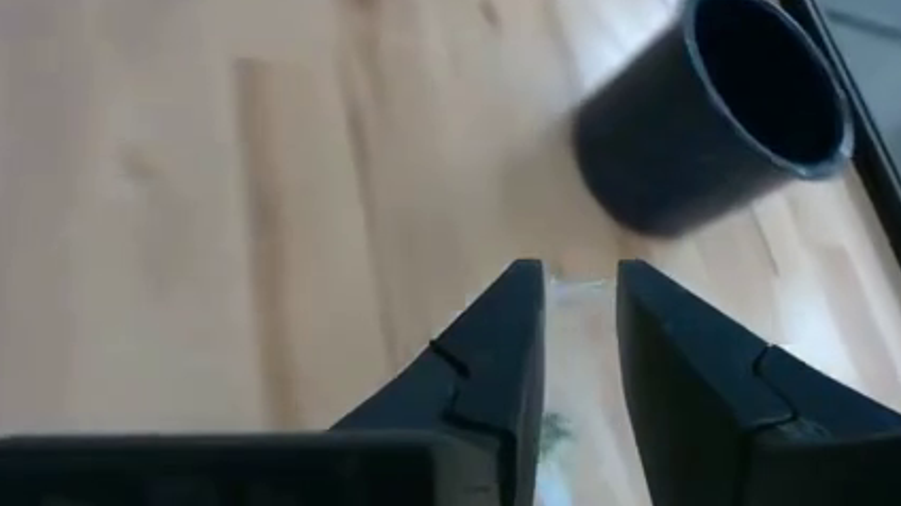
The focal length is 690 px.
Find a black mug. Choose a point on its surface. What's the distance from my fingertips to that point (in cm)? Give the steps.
Where the fingertips would meet: pixel (597, 298), depth ≈ 10.9 cm
Black mug: pixel (715, 122), depth ≈ 27.0 cm
Ahead = object depth - fingertip depth = 27.0 - 10.9 = 16.1 cm
Right of the fingertips ≈ 6.2 cm
Down from the fingertips ≈ -4.1 cm
Straight-line distance = √(ahead² + right² + down²) = √(16.1² + 6.2² + (-4.1)²) = 17.7 cm
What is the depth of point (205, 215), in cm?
23.4
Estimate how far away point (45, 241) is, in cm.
20.5
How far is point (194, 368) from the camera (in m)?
0.211
